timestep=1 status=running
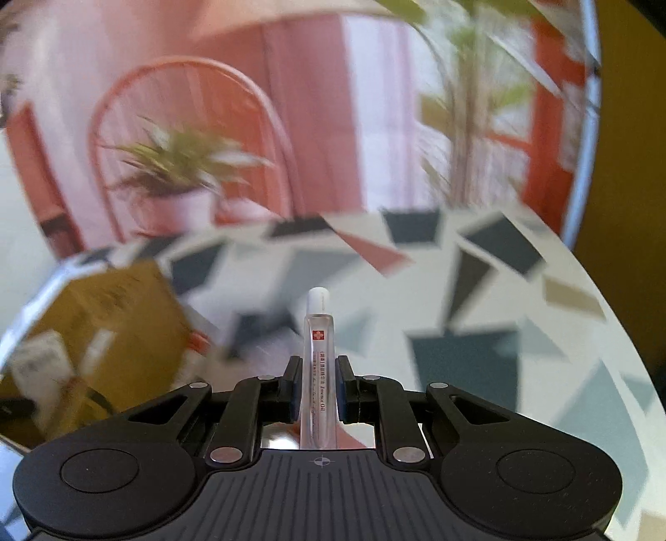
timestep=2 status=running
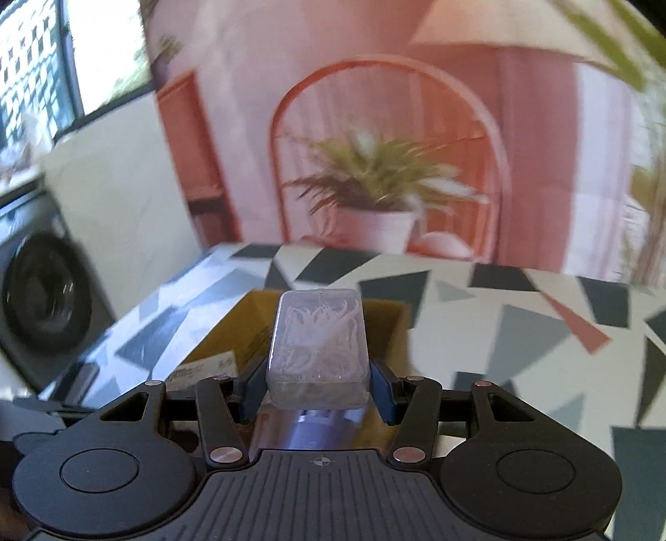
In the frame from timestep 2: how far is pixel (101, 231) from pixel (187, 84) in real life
94.3 centimeters
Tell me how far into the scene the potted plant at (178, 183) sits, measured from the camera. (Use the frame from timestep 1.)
50.2 centimeters
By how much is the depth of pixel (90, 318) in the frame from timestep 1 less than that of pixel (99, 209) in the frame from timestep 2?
77.8 centimeters
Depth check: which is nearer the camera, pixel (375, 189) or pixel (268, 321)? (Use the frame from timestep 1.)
pixel (268, 321)
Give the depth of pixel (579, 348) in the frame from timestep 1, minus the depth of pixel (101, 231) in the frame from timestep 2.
-89.8 centimeters
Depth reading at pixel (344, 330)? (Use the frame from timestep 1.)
31.0 centimeters
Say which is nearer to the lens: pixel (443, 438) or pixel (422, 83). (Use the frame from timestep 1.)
pixel (443, 438)
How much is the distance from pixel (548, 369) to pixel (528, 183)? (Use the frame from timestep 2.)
25.8 centimeters
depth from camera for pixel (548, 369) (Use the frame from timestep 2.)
26.2 centimeters
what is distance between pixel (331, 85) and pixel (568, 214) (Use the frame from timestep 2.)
41.0 centimeters
